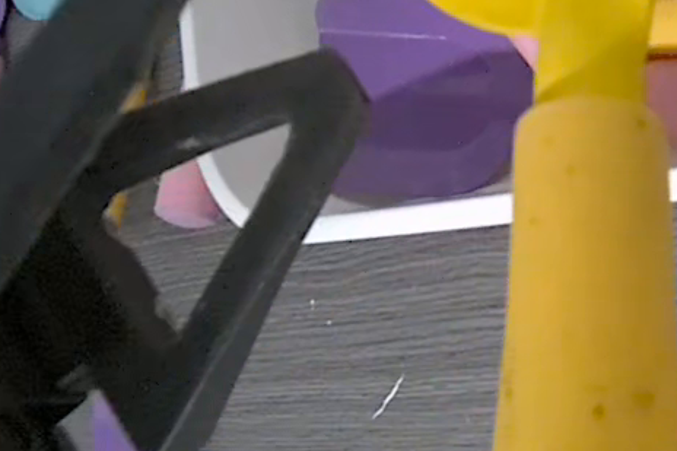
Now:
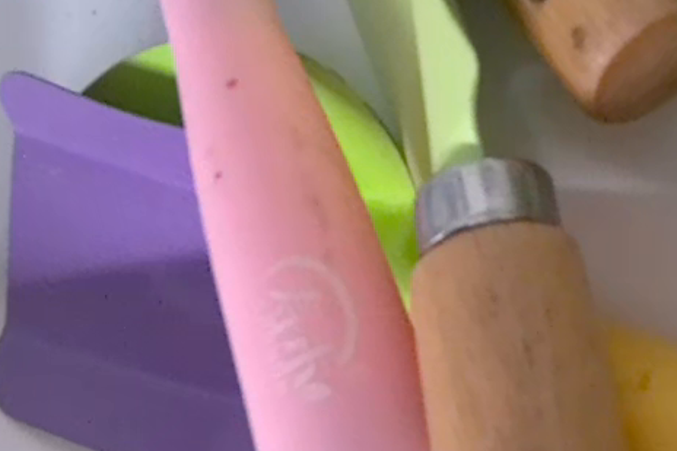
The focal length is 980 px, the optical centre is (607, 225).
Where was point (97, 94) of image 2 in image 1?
out of view
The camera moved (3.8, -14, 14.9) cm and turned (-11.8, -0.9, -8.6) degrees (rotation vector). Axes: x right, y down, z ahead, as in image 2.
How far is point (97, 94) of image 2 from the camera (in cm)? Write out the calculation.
Same point in image 1: out of view, so can't triangulate
Depth by eye ≈ 19.2 cm
